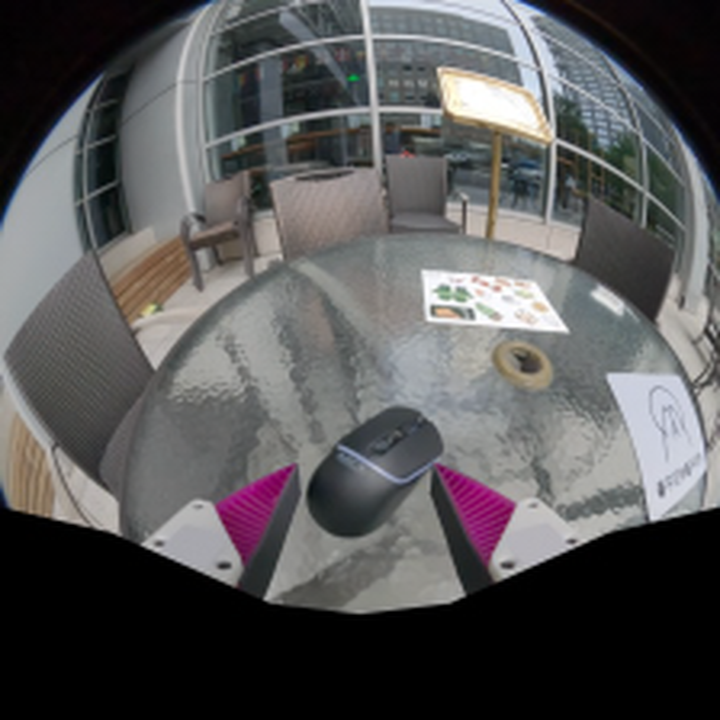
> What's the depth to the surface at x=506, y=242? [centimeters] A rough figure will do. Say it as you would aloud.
fifty-eight centimetres
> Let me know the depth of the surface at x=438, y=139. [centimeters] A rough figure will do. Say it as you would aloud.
two hundred five centimetres
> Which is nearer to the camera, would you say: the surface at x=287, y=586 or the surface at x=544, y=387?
the surface at x=287, y=586
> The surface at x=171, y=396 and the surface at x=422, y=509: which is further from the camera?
the surface at x=171, y=396
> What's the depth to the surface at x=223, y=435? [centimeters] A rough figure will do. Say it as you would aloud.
twenty-four centimetres
